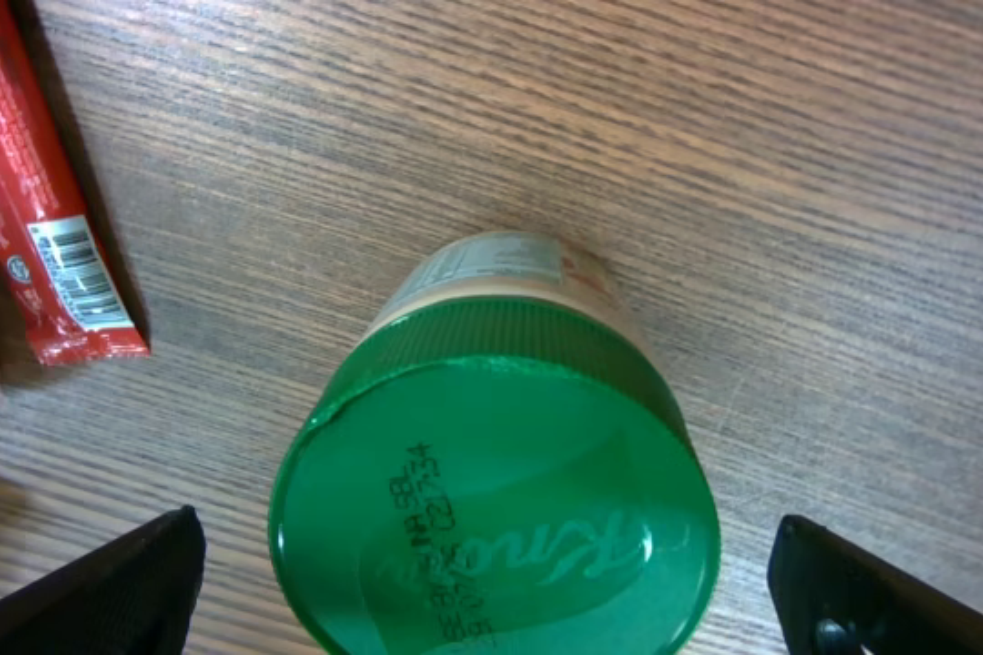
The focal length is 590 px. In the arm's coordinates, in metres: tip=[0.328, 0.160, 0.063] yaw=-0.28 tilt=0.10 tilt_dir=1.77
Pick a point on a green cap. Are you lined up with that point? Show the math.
Green cap: pixel (494, 519)
Going straight down, the gripper lands at: (484, 542)
Offset right in the image ~ 0.002 m
Offset up in the image ~ 0.014 m
Image right, in the arm's axes = (cos(yaw), sin(yaw)) = (cos(-0.28), sin(-0.28)) = (0.961, -0.276)
Image up, in the arm's axes = (-sin(yaw), cos(yaw)) = (0.276, 0.961)
Move = offset right * image right + offset up * image up = 0.002 * (0.961, -0.276) + 0.014 * (0.276, 0.961) = (0.006, 0.013) m
Goal = tip + move = (0.328, 0.160) + (0.006, 0.013) = (0.334, 0.173) m
Length of the move = sqrt(0.006**2 + 0.013**2) = 0.014 m
Lined up (within 0.02 m)? 0.014 < 0.02, so yes
